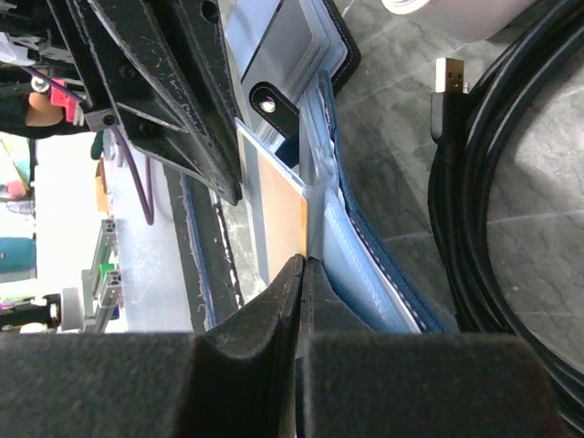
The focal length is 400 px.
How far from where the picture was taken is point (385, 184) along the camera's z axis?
196 mm

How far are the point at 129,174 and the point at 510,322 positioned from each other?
708mm

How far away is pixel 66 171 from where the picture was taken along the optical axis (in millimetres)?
2790

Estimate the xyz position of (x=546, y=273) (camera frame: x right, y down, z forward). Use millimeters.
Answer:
(88, 19, 131)

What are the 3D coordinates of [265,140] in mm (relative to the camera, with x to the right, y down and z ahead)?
(-17, -54, 274)

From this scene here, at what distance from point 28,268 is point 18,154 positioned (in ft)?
2.811

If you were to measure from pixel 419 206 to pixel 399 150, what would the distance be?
30 mm

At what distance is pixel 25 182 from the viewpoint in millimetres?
2759

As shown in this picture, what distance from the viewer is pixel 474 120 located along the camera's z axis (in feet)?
0.466

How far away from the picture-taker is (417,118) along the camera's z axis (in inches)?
7.02

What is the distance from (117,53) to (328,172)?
0.380ft

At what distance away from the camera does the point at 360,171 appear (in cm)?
21.1

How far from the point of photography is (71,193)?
2736 mm

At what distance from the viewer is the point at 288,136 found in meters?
0.228

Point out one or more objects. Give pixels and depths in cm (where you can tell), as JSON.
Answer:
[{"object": "coiled black cable", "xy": [464, 229]}, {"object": "gold-orange credit card", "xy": [276, 214], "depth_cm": 15.7}]

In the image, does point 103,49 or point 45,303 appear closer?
point 103,49

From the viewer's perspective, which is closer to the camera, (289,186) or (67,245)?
(289,186)

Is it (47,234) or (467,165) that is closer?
(467,165)
